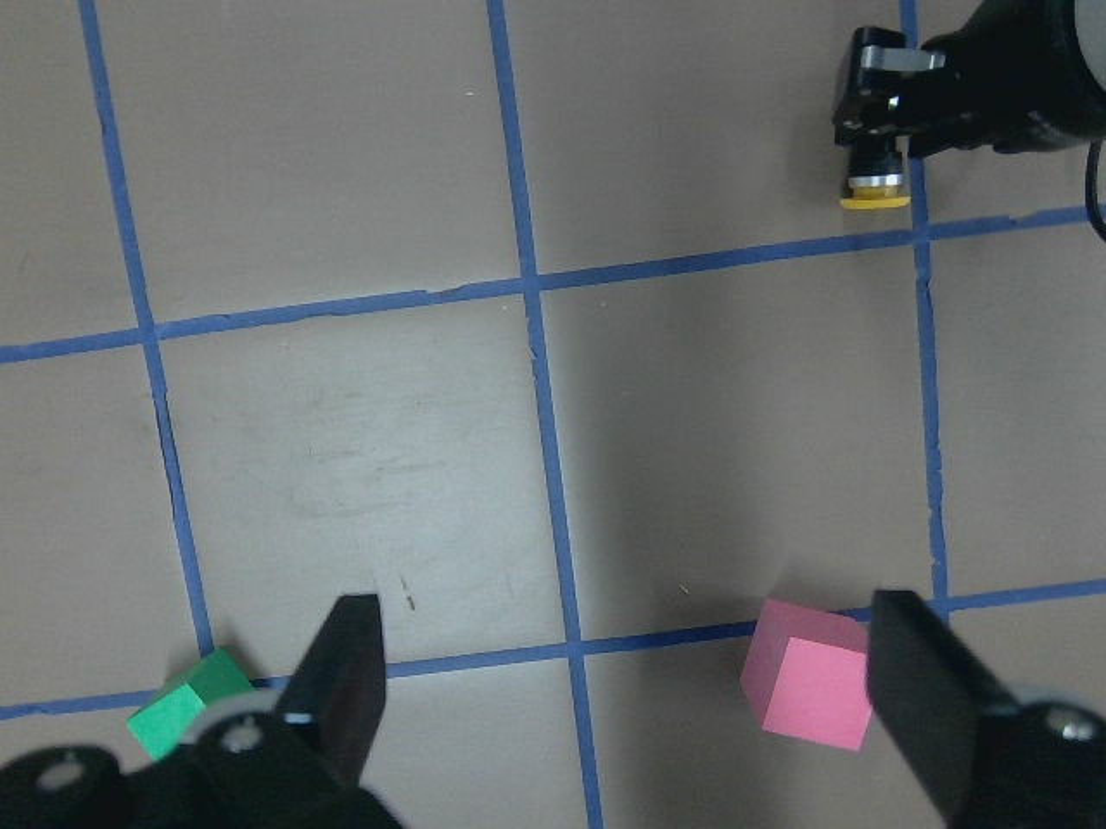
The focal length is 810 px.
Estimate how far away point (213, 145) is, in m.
0.481
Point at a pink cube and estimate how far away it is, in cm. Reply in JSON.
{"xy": [804, 669], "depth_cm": 46.5}
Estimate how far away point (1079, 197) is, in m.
0.485
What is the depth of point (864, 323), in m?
0.496
